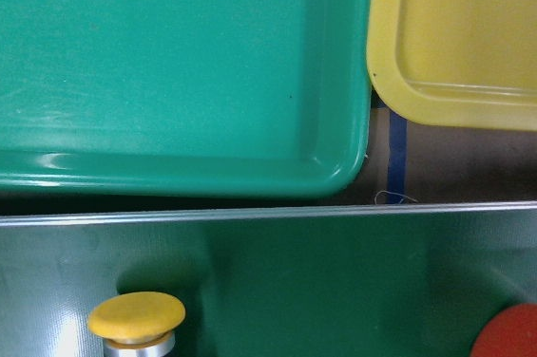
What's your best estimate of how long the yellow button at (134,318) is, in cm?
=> 3.8 cm
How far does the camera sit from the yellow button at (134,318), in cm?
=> 17.3 cm
